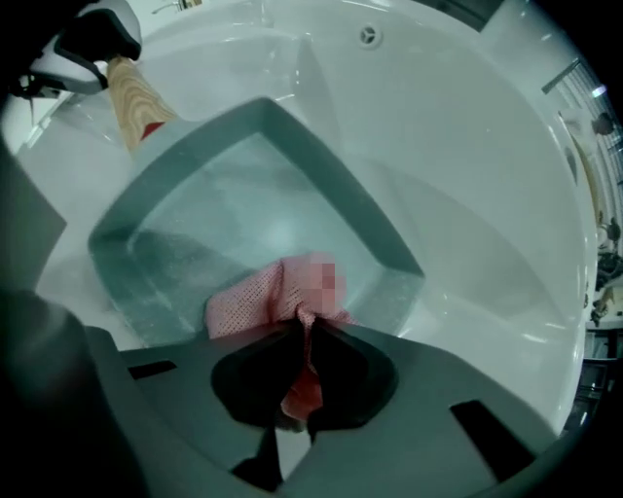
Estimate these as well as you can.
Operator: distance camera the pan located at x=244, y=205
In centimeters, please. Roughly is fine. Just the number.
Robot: 10
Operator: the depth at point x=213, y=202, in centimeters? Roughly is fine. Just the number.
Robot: 10
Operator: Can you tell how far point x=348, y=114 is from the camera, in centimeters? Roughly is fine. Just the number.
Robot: 12
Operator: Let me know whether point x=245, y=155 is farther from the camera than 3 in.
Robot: yes
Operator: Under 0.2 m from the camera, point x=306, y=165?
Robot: yes
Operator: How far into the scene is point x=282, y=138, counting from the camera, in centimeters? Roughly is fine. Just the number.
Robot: 11
